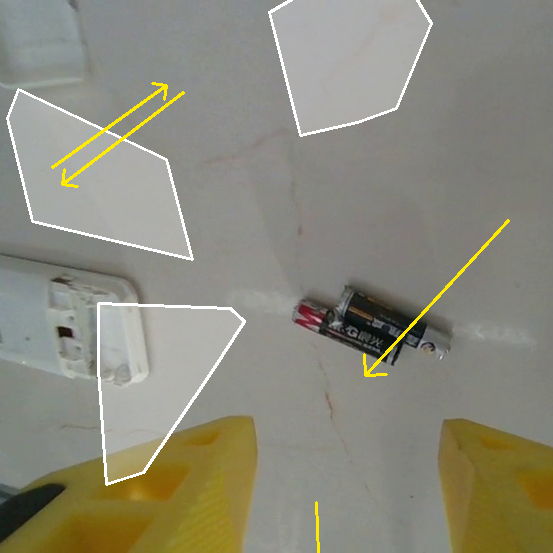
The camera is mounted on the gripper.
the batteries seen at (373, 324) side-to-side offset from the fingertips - Right by 1 centimeter
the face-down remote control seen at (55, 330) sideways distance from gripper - Left by 13 centimeters
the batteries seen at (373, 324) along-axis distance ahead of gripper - 7 centimeters
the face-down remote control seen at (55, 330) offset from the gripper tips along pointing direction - 10 centimeters
